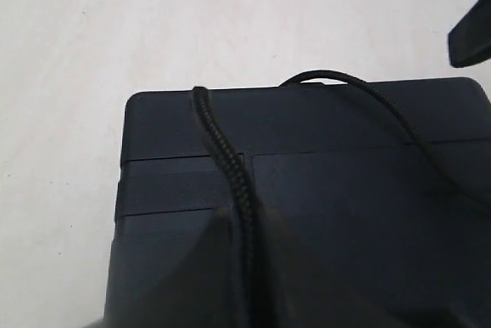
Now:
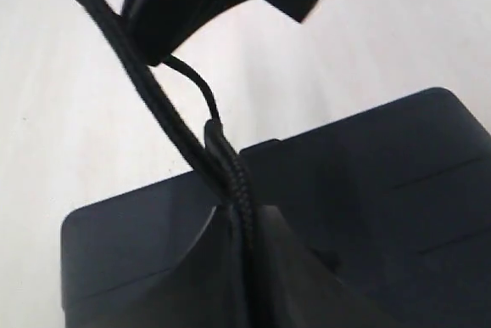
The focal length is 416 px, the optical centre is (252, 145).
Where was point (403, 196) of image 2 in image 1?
[419, 152]
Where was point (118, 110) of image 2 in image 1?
[172, 29]
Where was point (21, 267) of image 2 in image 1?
[66, 135]
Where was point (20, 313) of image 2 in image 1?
[60, 171]
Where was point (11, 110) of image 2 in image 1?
[72, 0]
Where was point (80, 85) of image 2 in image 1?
out of view
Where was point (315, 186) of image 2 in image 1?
[349, 127]
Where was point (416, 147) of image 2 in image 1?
[439, 118]
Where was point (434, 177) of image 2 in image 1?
[448, 144]
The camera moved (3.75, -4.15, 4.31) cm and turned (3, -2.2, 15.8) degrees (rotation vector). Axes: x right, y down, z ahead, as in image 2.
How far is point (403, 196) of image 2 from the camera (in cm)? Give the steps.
Same point in image 1: (419, 152)
Lens distortion: small
With the camera's turn undone = (419, 152) rotated by (-3, 2.2, -15.8) degrees = (436, 125)
Shift in y = 125 - 196 = -71 px
Pixels from centre = 125 - 145 = -20 px
Depth = (focal length * move down - pixels from centre * move ahead) / shift = (416 * (-4.15) - (-20) * 4.31) / (-71) = (-1726.4 - (-86.2)) / (-71) = -1640.2 / (-71) = 23.1 cm
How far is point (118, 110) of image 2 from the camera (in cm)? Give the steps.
Same point in image 1: (172, 29)
Lens distortion: small
With the camera's turn undone = (172, 29) rotated by (-3, 2.2, -15.8) degrees = (164, 76)
Shift in x = 164 - 118 = 46 px
Pixels from centre = 164 - 252 = -88 px
Depth = (focal length * move right - pixels from centre * move ahead) / shift = (416 * 3.75 - (-88) * 4.31) / 46 = (1560 - (-379.28)) / 46 = 1939.28 / 46 = 42.2 cm
